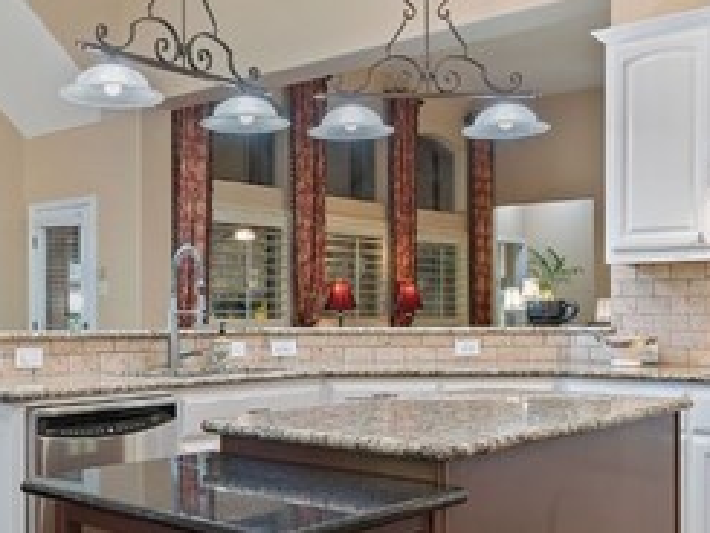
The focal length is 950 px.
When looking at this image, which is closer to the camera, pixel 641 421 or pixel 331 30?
pixel 641 421

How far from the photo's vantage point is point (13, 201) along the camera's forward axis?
25.0ft

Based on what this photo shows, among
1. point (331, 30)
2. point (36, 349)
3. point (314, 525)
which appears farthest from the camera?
point (331, 30)

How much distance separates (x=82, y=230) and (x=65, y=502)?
5814mm

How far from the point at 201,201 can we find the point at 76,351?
3.31 meters

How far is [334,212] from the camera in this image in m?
8.58

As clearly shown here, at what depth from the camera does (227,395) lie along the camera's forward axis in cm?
364

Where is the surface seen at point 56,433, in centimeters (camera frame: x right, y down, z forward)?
(-97, 54, 297)

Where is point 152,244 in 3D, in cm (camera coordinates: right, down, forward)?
(-151, -15, 693)

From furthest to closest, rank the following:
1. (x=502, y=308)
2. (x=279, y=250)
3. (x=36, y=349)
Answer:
(x=502, y=308)
(x=279, y=250)
(x=36, y=349)

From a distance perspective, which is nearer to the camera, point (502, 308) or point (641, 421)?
point (641, 421)

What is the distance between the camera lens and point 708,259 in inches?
166

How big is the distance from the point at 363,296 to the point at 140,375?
16.6 ft

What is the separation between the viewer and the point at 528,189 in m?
9.73

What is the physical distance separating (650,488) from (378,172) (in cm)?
666

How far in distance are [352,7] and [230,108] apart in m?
1.76

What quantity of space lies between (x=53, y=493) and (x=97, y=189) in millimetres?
5702

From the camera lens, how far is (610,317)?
15.5ft

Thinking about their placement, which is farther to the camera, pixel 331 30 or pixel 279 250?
pixel 279 250

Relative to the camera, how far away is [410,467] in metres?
1.86

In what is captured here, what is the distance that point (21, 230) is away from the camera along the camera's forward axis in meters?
7.67

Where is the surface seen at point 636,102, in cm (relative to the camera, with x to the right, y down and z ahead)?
(121, -70, 438)

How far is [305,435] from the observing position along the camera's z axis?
1.98m
